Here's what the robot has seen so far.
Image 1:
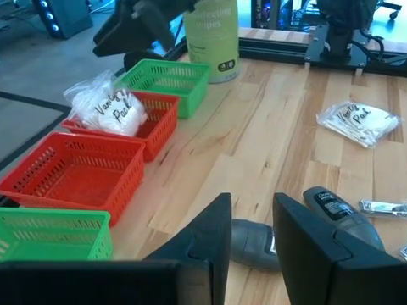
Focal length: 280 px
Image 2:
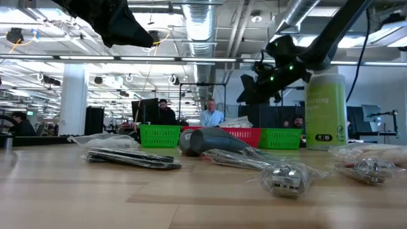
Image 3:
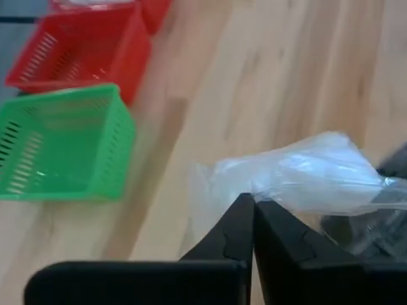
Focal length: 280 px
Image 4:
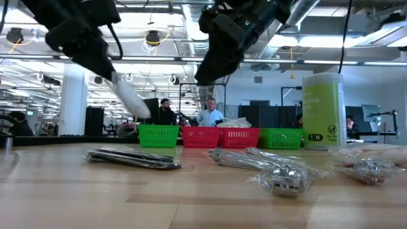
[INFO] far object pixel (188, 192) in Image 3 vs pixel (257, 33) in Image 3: Pixel (257, 33) in Image 3
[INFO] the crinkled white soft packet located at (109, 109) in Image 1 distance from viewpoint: 430 mm
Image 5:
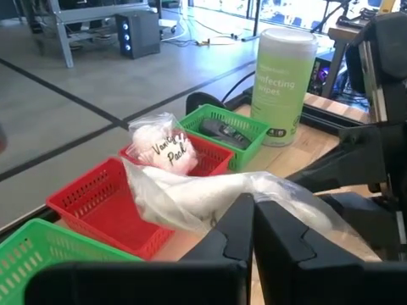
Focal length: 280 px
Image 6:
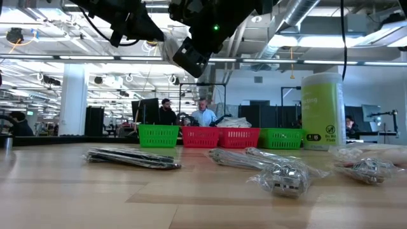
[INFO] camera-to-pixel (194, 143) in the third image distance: 284 mm
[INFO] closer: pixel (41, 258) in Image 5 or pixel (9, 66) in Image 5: Pixel (41, 258) in Image 5
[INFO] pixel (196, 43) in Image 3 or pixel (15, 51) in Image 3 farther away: Pixel (15, 51) in Image 3
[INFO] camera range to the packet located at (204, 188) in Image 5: 129 mm
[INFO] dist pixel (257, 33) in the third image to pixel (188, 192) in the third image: 203 mm
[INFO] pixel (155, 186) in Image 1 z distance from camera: 394 mm
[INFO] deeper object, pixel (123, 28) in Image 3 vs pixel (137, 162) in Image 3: Pixel (123, 28) in Image 3
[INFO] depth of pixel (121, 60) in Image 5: 3522 mm
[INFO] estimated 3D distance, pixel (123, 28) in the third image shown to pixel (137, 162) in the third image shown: 178 mm
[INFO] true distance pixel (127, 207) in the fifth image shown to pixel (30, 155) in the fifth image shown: 1808 mm
